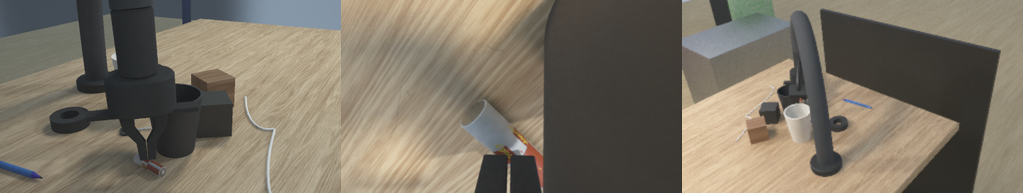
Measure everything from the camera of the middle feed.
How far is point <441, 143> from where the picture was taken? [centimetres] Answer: 11.6 centimetres
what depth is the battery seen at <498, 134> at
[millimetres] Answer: 97 millimetres
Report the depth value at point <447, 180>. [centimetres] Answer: 13.0 centimetres
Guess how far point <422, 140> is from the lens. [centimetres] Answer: 11.5 centimetres
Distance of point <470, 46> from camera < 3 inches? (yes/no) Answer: No
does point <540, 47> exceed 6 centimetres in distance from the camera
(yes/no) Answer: Yes
